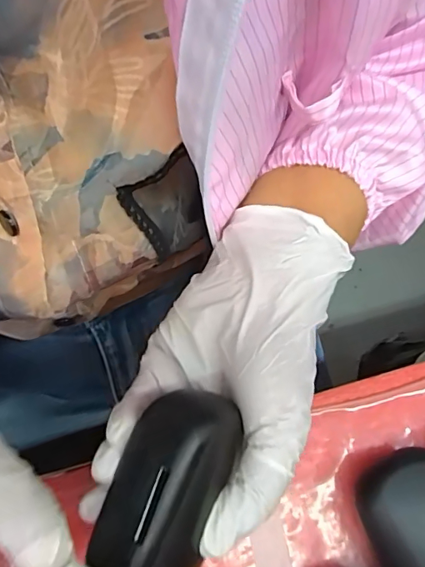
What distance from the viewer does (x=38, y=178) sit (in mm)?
187

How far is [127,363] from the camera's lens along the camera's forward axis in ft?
1.066

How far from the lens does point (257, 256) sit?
20.4 cm

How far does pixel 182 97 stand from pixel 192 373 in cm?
10.9

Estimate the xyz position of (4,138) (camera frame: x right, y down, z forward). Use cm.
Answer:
(-7.2, -4.9, 16.7)

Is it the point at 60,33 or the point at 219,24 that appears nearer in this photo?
the point at 219,24

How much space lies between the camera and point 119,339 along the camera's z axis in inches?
12.57

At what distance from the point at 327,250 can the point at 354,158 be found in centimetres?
6.0

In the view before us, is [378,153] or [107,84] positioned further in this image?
[378,153]

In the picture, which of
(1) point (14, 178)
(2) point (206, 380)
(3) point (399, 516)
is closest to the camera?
(1) point (14, 178)

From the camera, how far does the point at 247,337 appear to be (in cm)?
18.8

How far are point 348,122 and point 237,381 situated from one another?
14.4cm

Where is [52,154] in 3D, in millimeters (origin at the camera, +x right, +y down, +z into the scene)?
(-61, -48, 185)

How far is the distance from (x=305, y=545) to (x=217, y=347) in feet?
0.430

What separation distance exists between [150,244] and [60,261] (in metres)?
0.039

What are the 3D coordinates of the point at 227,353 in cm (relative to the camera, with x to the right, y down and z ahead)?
(0.6, 2.9, 19.3)

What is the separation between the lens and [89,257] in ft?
0.662

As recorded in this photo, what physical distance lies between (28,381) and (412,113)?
10.89 inches

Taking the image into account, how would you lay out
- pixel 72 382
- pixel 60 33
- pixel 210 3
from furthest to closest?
pixel 72 382, pixel 60 33, pixel 210 3

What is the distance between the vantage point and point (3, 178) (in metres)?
0.177

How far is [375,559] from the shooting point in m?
0.238

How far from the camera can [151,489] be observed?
0.500ft

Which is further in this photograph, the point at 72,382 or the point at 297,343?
the point at 72,382
